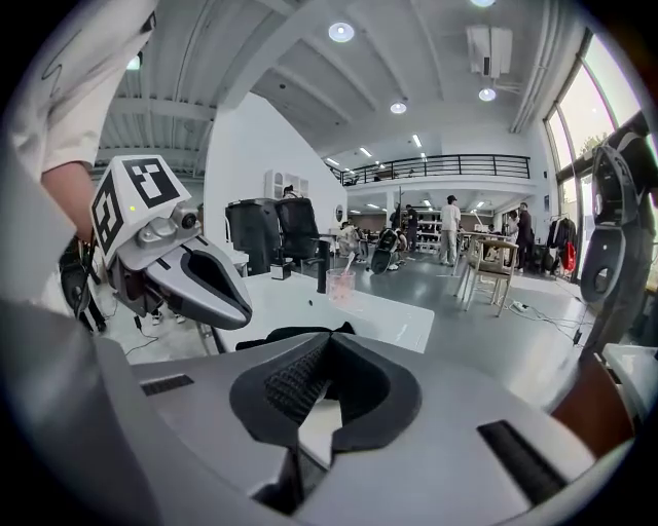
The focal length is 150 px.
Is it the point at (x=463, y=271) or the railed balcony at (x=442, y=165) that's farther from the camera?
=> The railed balcony at (x=442, y=165)
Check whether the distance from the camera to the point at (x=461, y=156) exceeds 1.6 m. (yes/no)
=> Yes
